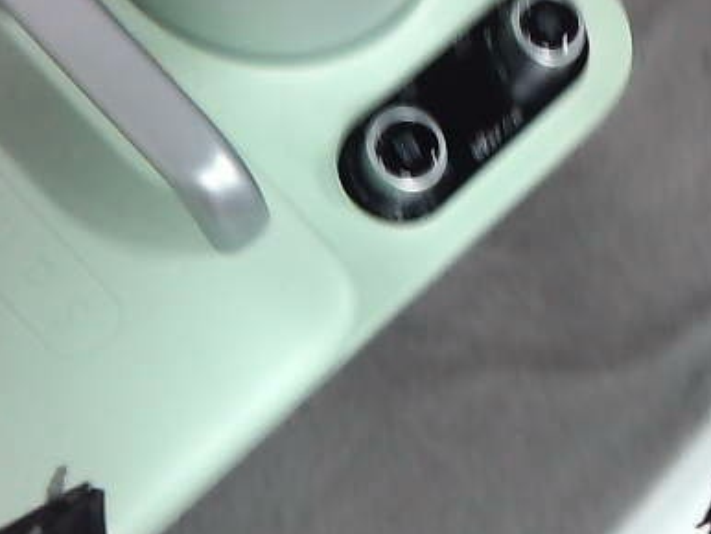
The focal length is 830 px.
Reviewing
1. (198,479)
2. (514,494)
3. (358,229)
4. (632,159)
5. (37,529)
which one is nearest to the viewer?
(37,529)

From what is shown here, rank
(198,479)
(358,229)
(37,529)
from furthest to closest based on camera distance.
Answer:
(358,229) > (198,479) > (37,529)

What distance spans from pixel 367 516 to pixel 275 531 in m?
0.04

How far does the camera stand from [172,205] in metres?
0.30

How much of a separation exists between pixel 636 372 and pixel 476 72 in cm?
16.6

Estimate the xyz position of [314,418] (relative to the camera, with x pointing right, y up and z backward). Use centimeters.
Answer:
(-1.9, -7.0, -38.1)

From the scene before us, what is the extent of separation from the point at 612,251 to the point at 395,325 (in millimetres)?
119

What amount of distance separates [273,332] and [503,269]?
151 millimetres

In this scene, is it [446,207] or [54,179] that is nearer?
[54,179]

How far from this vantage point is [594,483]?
0.39 meters

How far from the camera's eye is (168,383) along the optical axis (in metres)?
0.29

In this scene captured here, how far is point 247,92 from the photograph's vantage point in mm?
349

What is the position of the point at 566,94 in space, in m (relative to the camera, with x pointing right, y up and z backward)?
(0.093, 0.076, -0.368)

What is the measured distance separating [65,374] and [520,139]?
205 mm

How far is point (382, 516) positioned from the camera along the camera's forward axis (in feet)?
1.23

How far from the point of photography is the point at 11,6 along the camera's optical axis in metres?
0.28

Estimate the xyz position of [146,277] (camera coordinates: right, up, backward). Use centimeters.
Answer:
(-7.2, -0.4, -29.7)

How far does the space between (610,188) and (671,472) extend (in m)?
0.14

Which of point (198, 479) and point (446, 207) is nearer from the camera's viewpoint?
point (198, 479)

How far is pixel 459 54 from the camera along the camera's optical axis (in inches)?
14.32

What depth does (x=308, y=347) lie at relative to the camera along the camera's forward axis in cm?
29.9

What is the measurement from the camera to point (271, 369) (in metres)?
0.29

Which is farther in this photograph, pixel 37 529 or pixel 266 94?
pixel 266 94
